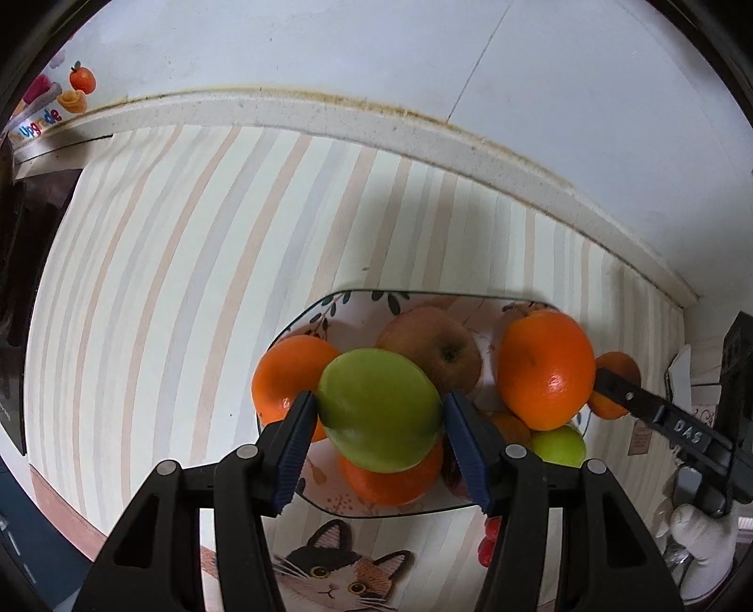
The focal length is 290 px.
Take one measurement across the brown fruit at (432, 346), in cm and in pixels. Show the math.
Real span ~ 6.0 cm
Opposite edges: (395, 318), (477, 380)
Apparent span = sqrt((477 - 395)**2 + (380 - 318)**2) = 103 px
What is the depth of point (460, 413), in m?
0.091
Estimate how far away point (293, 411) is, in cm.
9.2
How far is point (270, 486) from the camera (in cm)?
6.2
